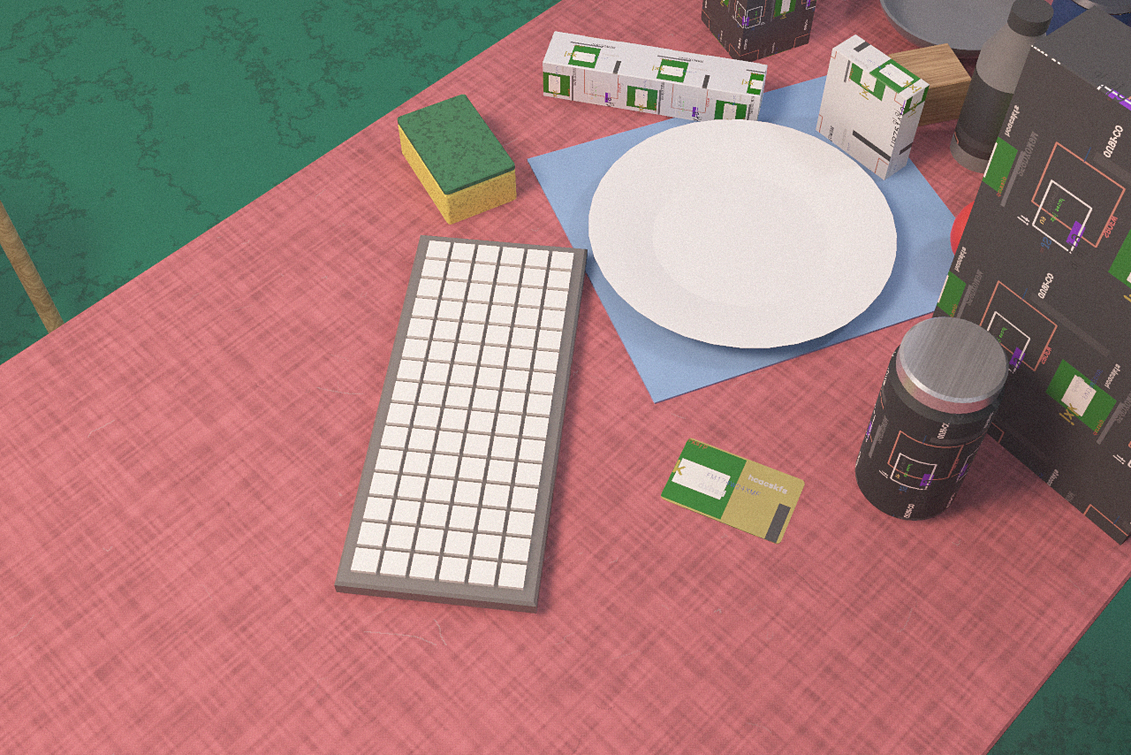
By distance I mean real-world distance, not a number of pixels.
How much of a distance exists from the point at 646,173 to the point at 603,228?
7.2 centimetres

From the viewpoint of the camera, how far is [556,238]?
3.310ft

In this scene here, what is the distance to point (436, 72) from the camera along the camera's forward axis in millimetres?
2512

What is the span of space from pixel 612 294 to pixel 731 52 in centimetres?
29.4

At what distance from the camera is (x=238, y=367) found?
937 millimetres

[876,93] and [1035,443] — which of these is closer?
[1035,443]

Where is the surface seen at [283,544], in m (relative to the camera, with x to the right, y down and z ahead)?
(-0.187, 0.111, 0.851)

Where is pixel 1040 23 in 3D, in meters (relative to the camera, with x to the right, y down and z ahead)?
(0.348, -0.259, 0.939)

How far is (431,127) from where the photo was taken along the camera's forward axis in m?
1.02

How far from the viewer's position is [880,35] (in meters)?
1.15

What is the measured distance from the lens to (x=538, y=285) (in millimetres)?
956

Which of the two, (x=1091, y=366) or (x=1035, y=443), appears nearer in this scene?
(x=1091, y=366)

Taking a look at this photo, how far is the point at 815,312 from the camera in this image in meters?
0.94

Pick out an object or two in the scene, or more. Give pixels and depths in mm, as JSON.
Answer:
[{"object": "box", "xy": [652, 79], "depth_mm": 1057}, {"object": "bottle", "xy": [997, 82], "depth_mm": 977}]

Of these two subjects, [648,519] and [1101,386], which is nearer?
[1101,386]

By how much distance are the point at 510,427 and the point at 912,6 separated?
0.58m

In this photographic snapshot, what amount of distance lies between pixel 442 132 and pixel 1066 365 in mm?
503

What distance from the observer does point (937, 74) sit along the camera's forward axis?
105.4cm
